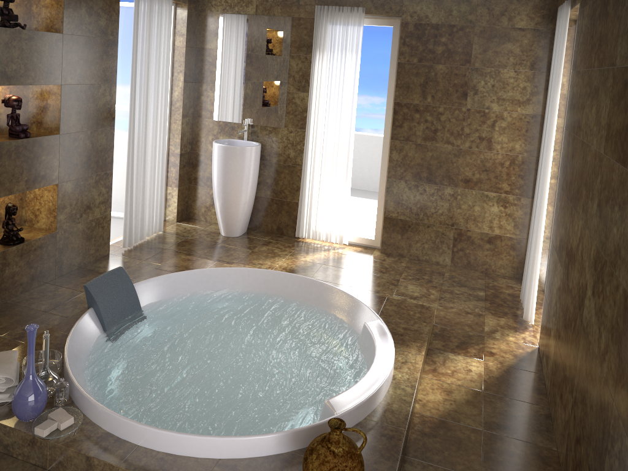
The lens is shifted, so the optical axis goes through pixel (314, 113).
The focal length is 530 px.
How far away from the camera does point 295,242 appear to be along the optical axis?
507 centimetres

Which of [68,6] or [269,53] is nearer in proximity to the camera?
[68,6]

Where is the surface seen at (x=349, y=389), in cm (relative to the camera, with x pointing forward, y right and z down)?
(248, 16, 129)

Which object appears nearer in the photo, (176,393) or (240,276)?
(176,393)

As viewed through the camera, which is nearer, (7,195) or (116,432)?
(116,432)

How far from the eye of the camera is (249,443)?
2.11 metres

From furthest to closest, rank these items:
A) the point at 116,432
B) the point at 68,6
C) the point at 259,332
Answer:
the point at 68,6
the point at 259,332
the point at 116,432

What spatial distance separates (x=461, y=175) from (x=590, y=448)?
2.87 meters

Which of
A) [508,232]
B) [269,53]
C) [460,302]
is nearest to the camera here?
[460,302]

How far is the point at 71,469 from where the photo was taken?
2.09 meters

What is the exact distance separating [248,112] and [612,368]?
3.99 m

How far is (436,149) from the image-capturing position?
15.5 feet

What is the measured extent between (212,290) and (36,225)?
141cm

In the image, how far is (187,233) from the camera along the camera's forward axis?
16.7 ft

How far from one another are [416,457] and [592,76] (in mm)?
1946

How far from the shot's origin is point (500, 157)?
15.0 ft

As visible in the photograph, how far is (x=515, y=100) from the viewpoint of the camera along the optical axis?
450 centimetres

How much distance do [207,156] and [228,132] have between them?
1.15ft

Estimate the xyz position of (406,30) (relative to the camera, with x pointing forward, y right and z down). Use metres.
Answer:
(4.74, 0.83, -0.74)

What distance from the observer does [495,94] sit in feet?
14.9

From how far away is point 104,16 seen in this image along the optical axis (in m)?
4.10

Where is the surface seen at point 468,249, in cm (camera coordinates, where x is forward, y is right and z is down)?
(470, 137, 120)

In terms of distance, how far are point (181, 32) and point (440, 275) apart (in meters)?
3.30
